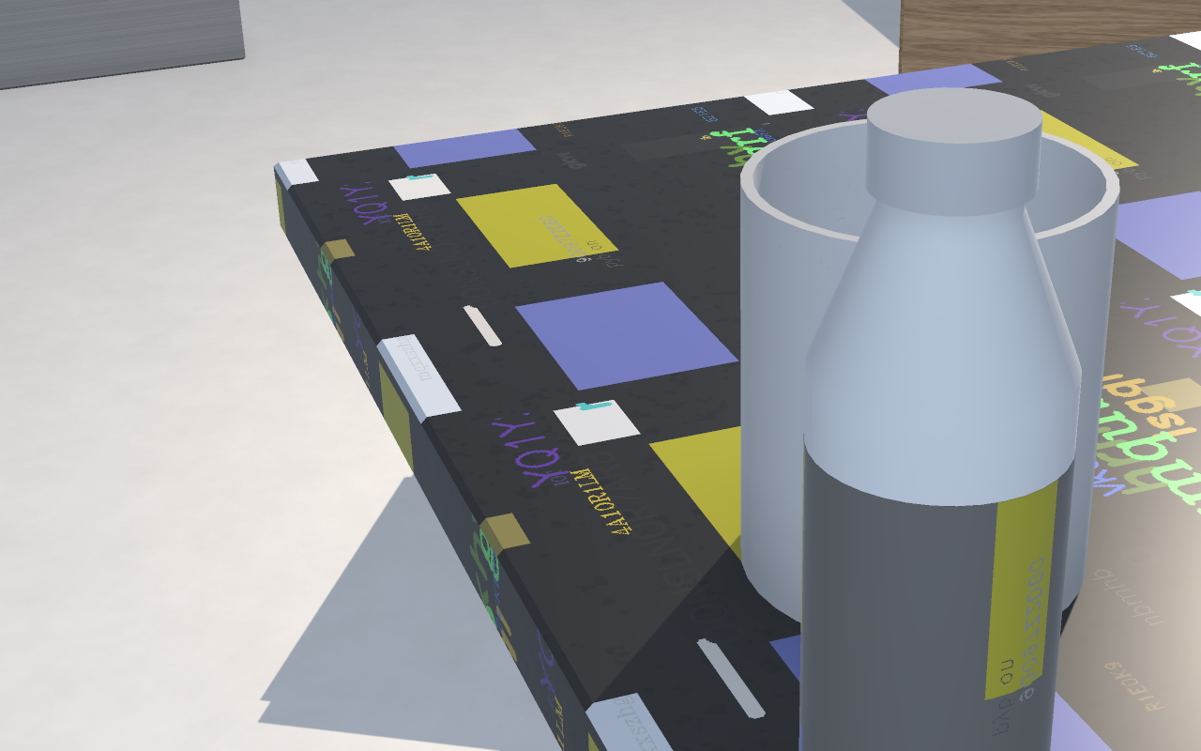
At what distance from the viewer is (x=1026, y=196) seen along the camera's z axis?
332 millimetres

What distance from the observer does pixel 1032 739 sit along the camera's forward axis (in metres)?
0.373

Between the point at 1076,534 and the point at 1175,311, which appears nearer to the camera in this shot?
the point at 1076,534

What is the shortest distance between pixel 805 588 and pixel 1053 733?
0.314 feet

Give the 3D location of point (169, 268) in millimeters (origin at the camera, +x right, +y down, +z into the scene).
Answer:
(-542, -134, 2440)

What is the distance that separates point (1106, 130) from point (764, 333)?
1.271ft

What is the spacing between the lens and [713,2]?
3.463 metres

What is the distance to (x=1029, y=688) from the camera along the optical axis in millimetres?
366

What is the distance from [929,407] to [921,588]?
3.6 cm

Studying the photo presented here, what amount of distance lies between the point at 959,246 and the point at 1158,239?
0.383m

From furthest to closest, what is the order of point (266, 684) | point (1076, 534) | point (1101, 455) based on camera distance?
1. point (266, 684)
2. point (1101, 455)
3. point (1076, 534)

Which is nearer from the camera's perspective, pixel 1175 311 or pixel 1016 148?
pixel 1016 148

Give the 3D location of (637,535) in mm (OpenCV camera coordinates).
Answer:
(10, 43, 518)

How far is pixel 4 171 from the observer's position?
2.787 m

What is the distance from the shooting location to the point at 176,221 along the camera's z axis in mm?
2588

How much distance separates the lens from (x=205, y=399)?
210.7 centimetres

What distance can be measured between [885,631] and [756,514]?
0.127 meters

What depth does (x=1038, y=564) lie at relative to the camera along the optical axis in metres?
0.353

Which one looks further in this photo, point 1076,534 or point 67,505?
point 67,505

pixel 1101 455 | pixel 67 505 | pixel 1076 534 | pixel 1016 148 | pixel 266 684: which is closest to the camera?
pixel 1016 148

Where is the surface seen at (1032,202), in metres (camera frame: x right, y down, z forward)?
(0.109, -0.044, 0.491)

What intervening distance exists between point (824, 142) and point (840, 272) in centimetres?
7.3

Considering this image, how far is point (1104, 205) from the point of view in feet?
1.443
